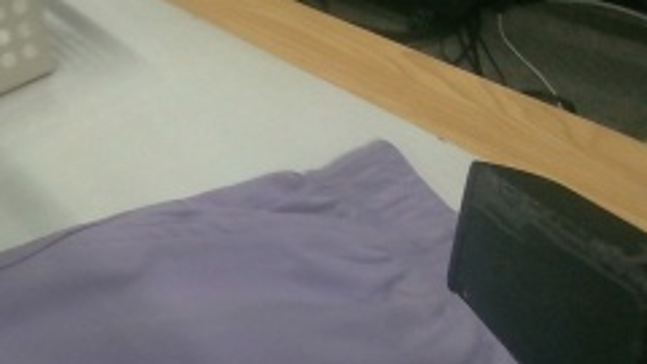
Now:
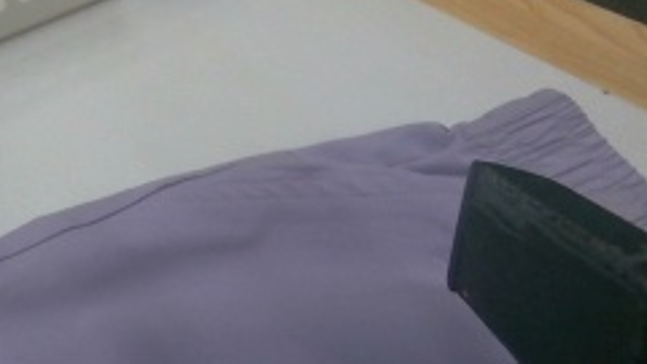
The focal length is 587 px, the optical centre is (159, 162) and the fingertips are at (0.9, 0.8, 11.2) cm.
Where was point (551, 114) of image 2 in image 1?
[380, 160]
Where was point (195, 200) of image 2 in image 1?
[93, 243]
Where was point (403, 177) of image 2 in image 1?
[260, 216]
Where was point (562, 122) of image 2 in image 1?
[388, 166]
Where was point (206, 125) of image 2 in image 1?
[110, 182]
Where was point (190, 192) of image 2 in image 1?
[89, 237]
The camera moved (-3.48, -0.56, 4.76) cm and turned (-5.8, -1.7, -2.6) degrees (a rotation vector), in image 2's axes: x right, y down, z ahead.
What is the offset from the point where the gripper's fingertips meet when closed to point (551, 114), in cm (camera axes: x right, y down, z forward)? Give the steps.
Match in image 1: (380, 160)
Lens distortion: small
With the camera's turn undone = (380, 160) rotated by (5.8, 1.7, 2.6) degrees = (402, 111)
Disparity in x = 402 - 551 = -149 px
Pixels from centre = 402 - 159 = 243 px
Depth = (focal length * move right - pixels from centre * move ahead) / disparity = (587 * (-3.48) - 243 * 4.76) / (-149) = (-2042.76 - 1156.68) / (-149) = -3199.44 / (-149) = 21.5 cm
Right of the camera = (x - centre x) * depth / focal length = (551 - 159) * 21.5 / 587 = 14.4 cm
Down from the camera = (y - centre y) * depth / focal length = (114 - 162) * 21.5 / 587 = -1.8 cm
Offset = (right, down, depth) - fingertips = (14.4, -1.8, 21.5) - (0.9, 0.8, 11.2) = (13.5, -2.6, 10.3) cm
Would the fingertips close on that exact spot? no
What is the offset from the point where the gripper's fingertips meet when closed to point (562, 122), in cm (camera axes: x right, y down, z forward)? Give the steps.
Match in image 1: (388, 166)
Lens distortion: small
With the camera's turn undone = (388, 166) rotated by (5.8, 1.7, 2.6) degrees = (410, 117)
Disparity in x = 410 - 562 = -152 px
Pixels from centre = 410 - 159 = 251 px
Depth = (focal length * move right - pixels from centre * move ahead) / disparity = (587 * (-3.48) - 251 * 4.76) / (-152) = (-2042.76 - 1194.76) / (-152) = -3237.52 / (-152) = 21.3 cm
Right of the camera ≈ 14.8 cm
Down from the camera ≈ -1.5 cm
Offset = (right, down, depth) - fingertips = (14.8, -1.5, 21.3) - (0.9, 0.8, 11.2) = (13.9, -2.3, 10.1) cm
Would the fingertips close on that exact spot? no
